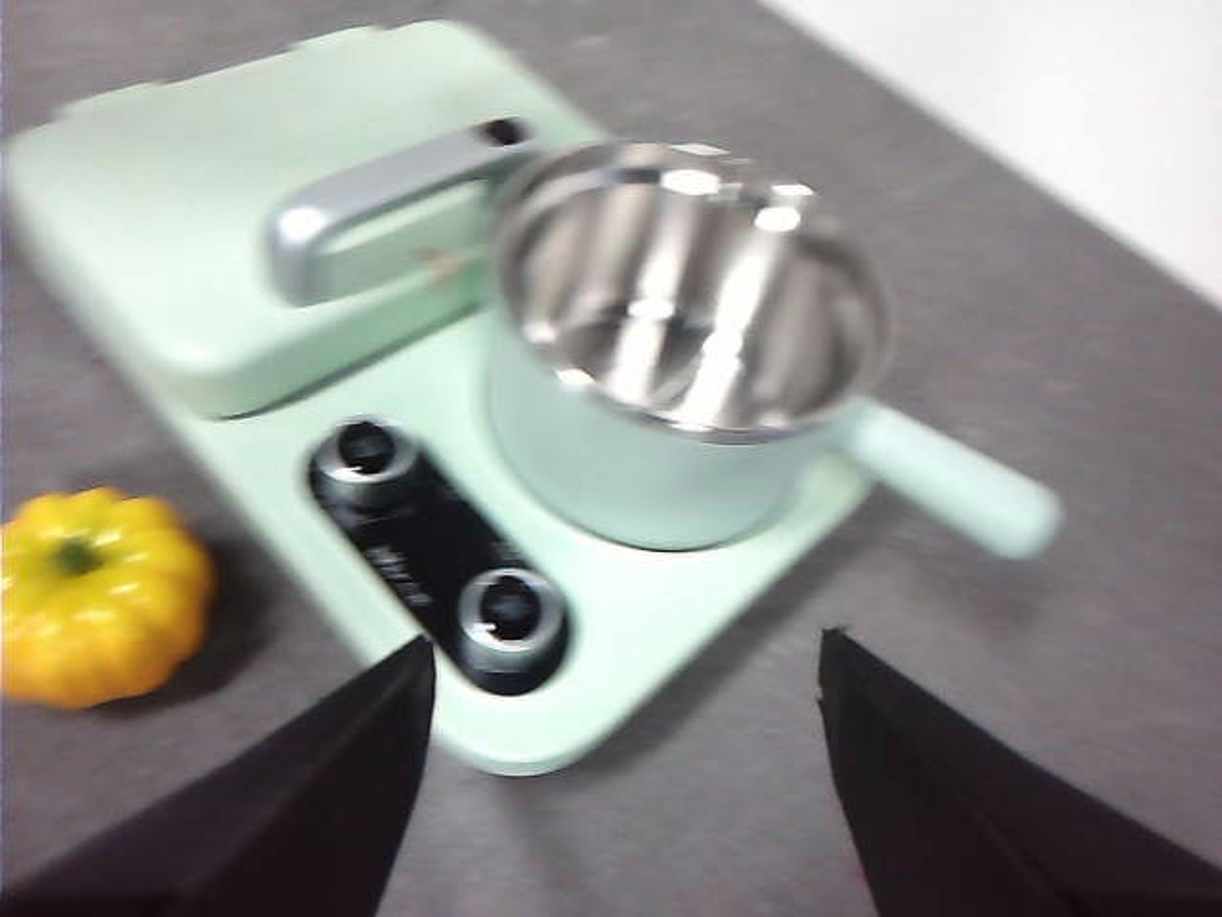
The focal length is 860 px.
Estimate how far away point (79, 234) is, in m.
0.35
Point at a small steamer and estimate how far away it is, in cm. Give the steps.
Pixel: (678, 362)
Opposite edges: (770, 521), (778, 181)
Apparent size = √((778 − 770)² + (521 − 181)²) = 340 px
True size ≈ 14.3 cm
Distance from the camera = focal length × true size ÷ apparent size = 860 × 14.3 ÷ 340 = 36.2 cm
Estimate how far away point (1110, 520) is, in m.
0.49
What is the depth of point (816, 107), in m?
0.68
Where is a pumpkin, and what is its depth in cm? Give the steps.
Pixel: (96, 593)
Opposite edges: (107, 488), (107, 702)
Apparent size = 702 − 488 = 214 px
True size ≈ 7.9 cm
Distance from the camera = focal length × true size ÷ apparent size = 860 × 7.9 ÷ 214 = 31.7 cm
